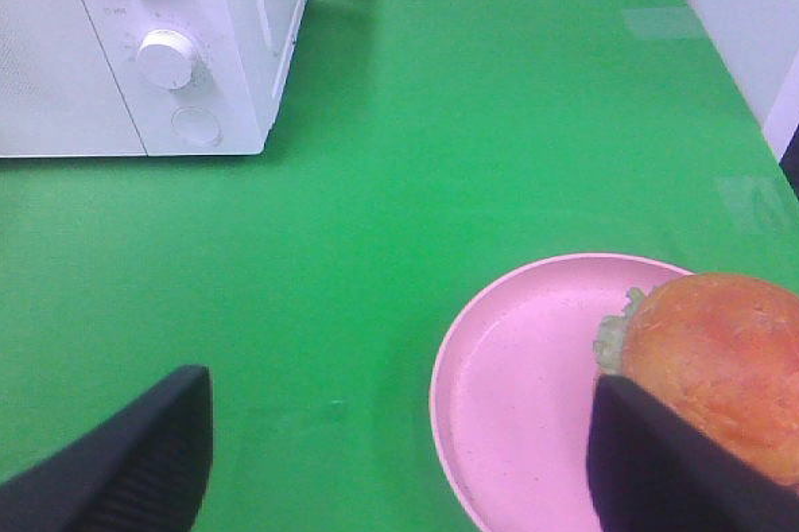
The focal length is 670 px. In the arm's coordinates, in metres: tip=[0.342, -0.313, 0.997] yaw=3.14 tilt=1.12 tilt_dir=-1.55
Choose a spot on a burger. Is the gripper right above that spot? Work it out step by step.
Burger: pixel (737, 368)
Spot straight below the gripper: below the image
Gap right in the image ≈ 0.118 m
Gap up in the image ≈ 0.074 m
Image right, in the arm's axes = (cos(yaw), sin(yaw)) = (cos(3.14), sin(3.14)) = (-1.000, 0.002)
Image up, in the arm's axes = (-sin(yaw), cos(yaw)) = (-0.002, -1.000)
Move = gap right · image right + gap up · image up = 0.118 · (-1.000, 0.002) + 0.074 · (-0.002, -1.000) = (-0.118, -0.074) m
Target = tip + move = (0.342, -0.313) + (-0.118, -0.074) = (0.224, -0.387) m
Distance to move = √((-0.118)² + (-0.074)²) = 0.139 m
Lined up (within 0.02 m)? 0.139 ≥ 0.02, so no
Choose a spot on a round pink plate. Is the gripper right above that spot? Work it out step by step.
Round pink plate: pixel (535, 403)
Spot straight below the gripper: below the image
Gap right in the image ≈ 0.061 m
Gap up in the image ≈ 0.113 m
Image right, in the arm's axes = (cos(yaw), sin(yaw)) = (cos(3.14), sin(3.14)) = (-1.000, 0.002)
Image up, in the arm's axes = (-sin(yaw), cos(yaw)) = (-0.002, -1.000)
Move = gap right · image right + gap up · image up = 0.061 · (-1.000, 0.002) + 0.113 · (-0.002, -1.000) = (-0.061, -0.113) m
Target = tip + move = (0.342, -0.313) + (-0.061, -0.113) = (0.281, -0.426) m
Distance to move = √((-0.061)² + (-0.113)²) = 0.128 m
Lined up (within 0.02 m)? 0.128 ≥ 0.02, so no
